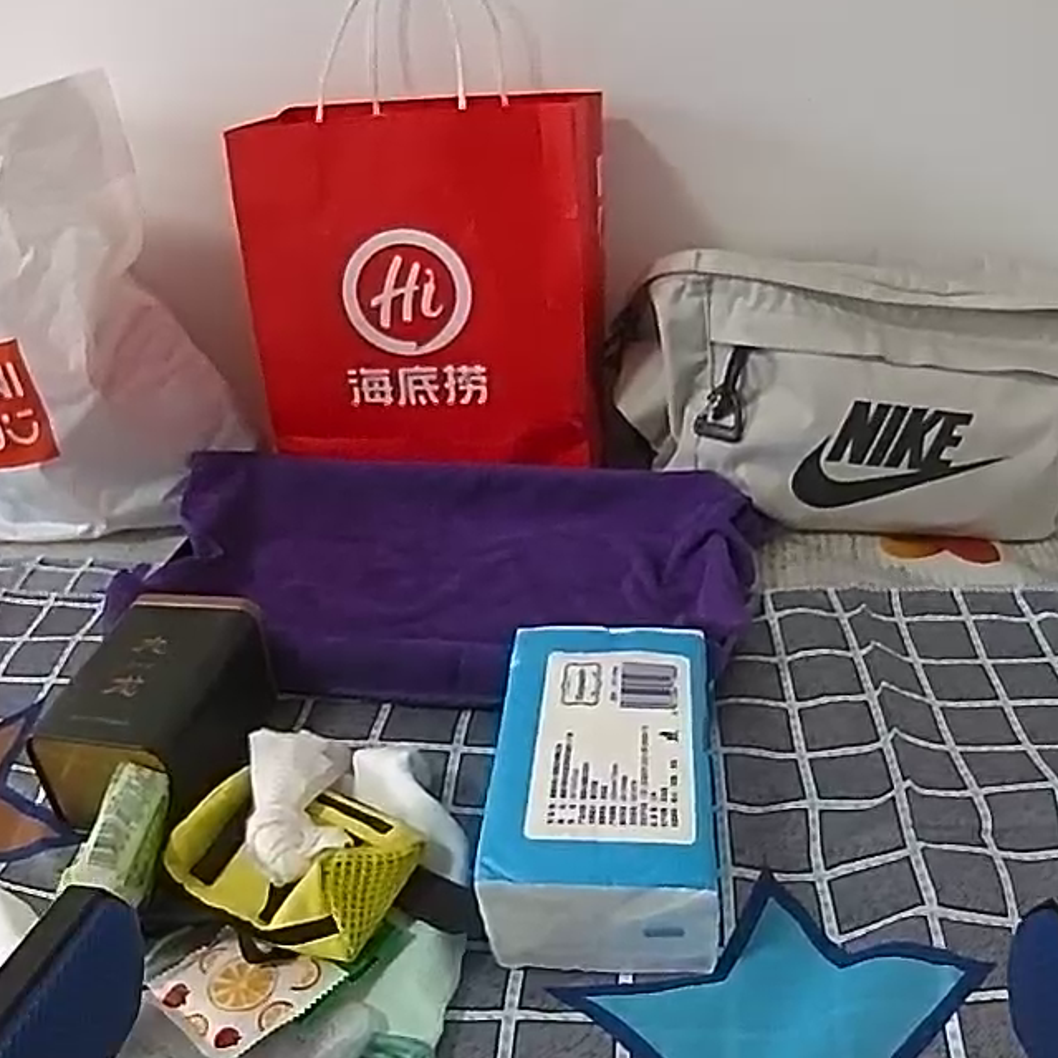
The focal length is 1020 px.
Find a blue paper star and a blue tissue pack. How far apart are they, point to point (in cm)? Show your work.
Blue paper star: at (782, 1052), depth ≈ 34.6 cm
Blue tissue pack: at (598, 865), depth ≈ 36.3 cm
Offset in the image plane ≈ 9.7 cm
Depth offset = 36.3 − 34.6 = 1.7 cm
Total distance = √(offset in the image plane² + depth offset²) = √(9.7² + 1.7²) = 9.8 cm
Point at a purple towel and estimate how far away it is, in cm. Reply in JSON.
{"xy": [394, 580], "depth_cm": 62.1}
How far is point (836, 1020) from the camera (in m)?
0.35
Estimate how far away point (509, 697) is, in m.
0.44
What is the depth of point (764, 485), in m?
0.66
